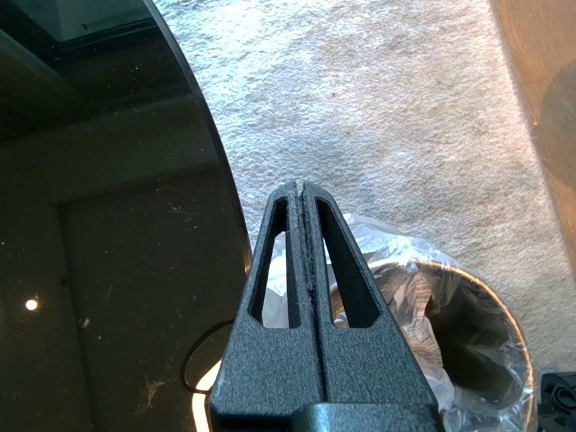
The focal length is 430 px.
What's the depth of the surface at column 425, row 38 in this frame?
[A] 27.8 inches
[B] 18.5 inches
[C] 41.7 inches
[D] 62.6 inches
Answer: [A]
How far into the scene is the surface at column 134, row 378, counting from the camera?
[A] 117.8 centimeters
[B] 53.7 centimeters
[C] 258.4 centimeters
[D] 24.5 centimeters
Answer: [D]
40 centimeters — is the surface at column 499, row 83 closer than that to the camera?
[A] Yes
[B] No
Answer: [B]
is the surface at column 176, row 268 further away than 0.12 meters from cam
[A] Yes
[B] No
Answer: [A]
